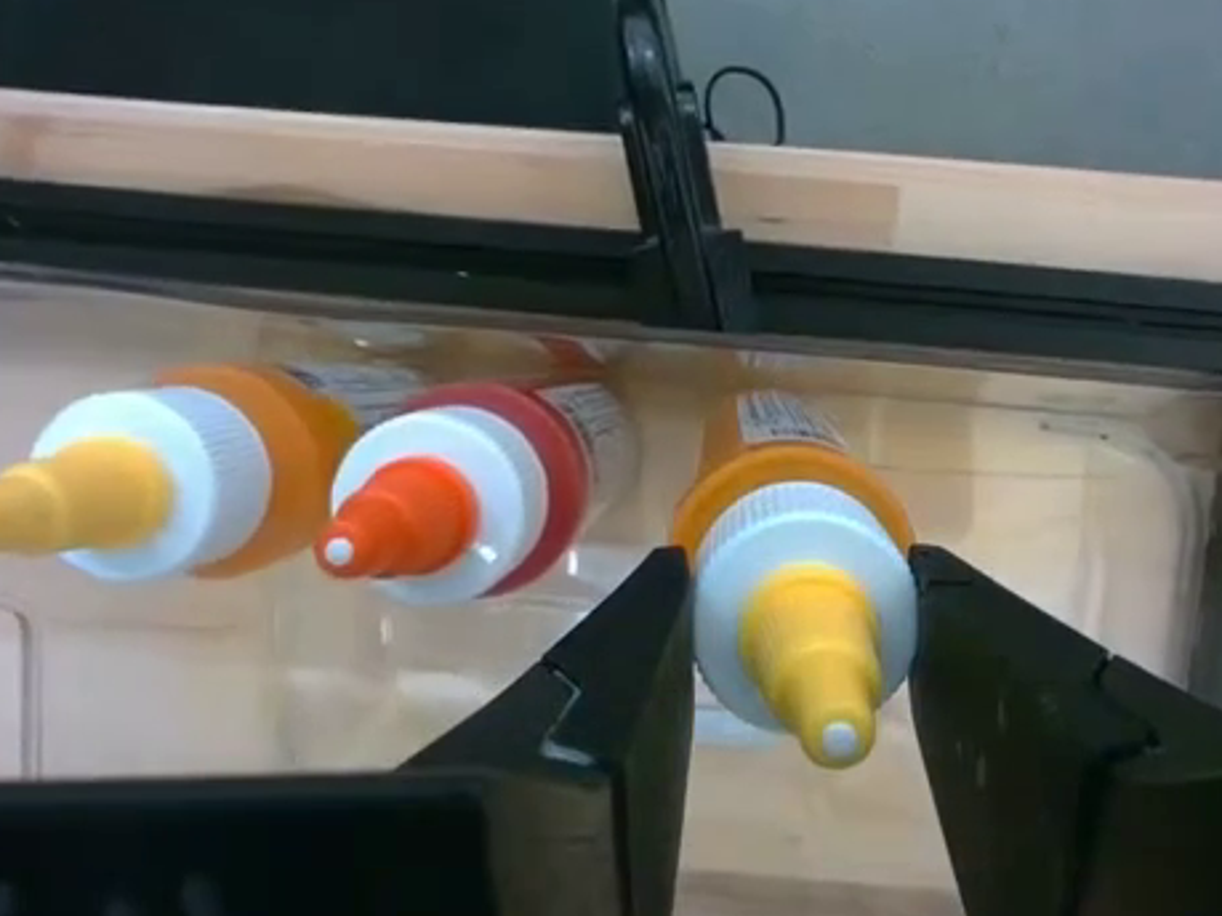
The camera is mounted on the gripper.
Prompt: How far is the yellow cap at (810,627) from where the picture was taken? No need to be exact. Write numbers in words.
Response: Nine centimetres

